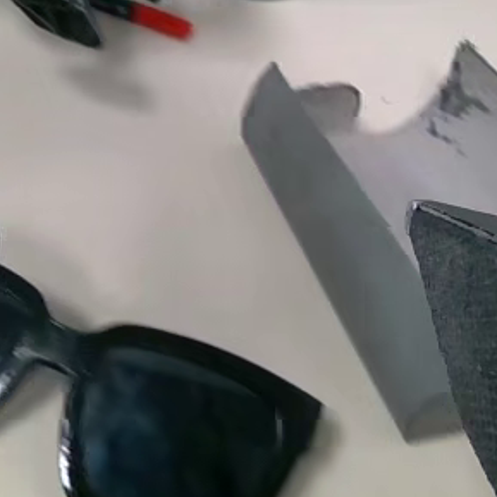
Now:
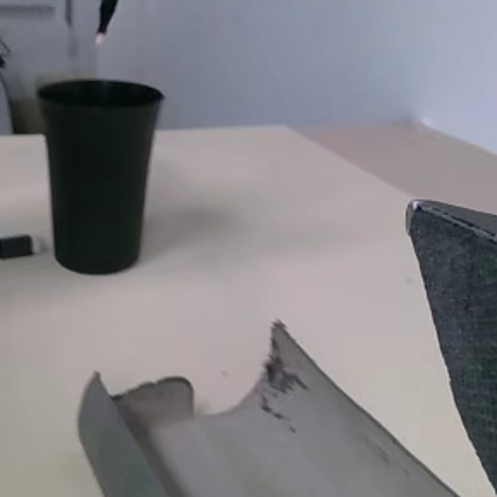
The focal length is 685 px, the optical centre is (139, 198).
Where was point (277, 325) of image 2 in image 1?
[465, 46]
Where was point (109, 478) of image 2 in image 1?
[276, 166]
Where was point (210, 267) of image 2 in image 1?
[371, 6]
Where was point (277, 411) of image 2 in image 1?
[447, 135]
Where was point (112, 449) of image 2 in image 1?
[285, 136]
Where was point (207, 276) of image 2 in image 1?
[368, 13]
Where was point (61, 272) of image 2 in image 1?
out of view
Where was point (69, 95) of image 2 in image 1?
out of view
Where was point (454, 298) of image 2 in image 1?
on the gripper
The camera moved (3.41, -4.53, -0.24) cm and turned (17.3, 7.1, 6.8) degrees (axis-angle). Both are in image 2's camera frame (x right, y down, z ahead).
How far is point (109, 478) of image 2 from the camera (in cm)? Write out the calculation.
Match in image 1: (276, 166)
Lens distortion: small
Corrected for the turn = (276, 166) rotated by (-17.3, -7.1, -6.8) degrees = (199, 364)
Disparity in y = 364 − 478 = -114 px
Pixels from centre = 364 − 198 = 166 px
Depth = (focal length × move down − pixels from centre × move ahead) ÷ disparity = (685 × (-4.53) − 166 × (-0.24)) ÷ (-114) = (-3103.05 − (-39.84)) ÷ (-114) = -3063.21 ÷ (-114) = 26.9 cm
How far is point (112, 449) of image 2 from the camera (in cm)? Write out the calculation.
Match in image 1: (285, 136)
Lens distortion: small
Corrected for the turn = (285, 136) rotated by (-17.3, -7.1, -6.8) degrees = (203, 332)
Disparity in y = 332 − 449 = -117 px
Pixels from centre = 332 − 198 = 134 px
Depth = (focal length × move down − pixels from centre × move ahead) ÷ disparity = (685 × (-4.53) − 134 × (-0.24)) ÷ (-117) = (-3103.05 − (-32.16)) ÷ (-117) = -3070.89 ÷ (-117) = 26.2 cm
